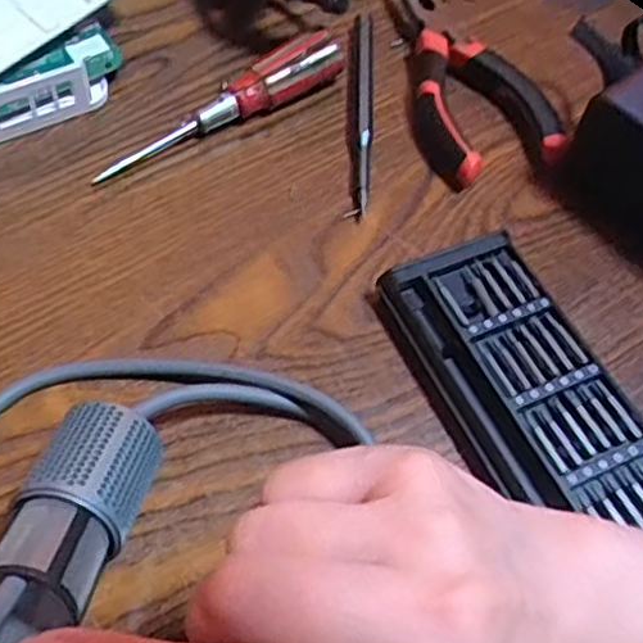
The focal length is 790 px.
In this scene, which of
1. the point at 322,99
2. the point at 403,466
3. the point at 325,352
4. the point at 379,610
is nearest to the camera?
the point at 379,610

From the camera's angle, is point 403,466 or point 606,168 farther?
point 606,168

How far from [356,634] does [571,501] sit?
0.539 feet

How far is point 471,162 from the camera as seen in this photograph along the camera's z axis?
1.220ft

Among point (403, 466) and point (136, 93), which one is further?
point (136, 93)

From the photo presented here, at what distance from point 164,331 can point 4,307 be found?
0.226ft

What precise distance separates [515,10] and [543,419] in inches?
10.74

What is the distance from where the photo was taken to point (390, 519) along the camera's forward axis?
0.549 feet

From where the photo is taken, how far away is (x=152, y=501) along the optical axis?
294 mm

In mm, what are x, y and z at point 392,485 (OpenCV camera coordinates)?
(15, 36, 173)

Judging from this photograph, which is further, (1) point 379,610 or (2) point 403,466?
(2) point 403,466

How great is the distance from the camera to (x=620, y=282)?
361mm

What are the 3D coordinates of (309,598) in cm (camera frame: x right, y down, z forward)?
(-0.2, 5.3, 15.2)

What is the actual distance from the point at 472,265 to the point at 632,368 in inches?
3.10

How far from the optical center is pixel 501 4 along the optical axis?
459 mm

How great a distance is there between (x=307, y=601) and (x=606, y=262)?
262 mm

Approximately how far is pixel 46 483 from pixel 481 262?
0.199 meters

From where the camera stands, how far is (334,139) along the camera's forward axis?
39.2cm

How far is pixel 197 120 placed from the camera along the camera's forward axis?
381 millimetres

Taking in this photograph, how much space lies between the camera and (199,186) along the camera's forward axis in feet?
1.219

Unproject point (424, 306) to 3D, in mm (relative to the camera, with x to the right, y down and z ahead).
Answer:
(43, -6, 334)

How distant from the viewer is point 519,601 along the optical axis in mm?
170

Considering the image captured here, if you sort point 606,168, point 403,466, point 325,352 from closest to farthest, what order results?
1. point 403,466
2. point 325,352
3. point 606,168
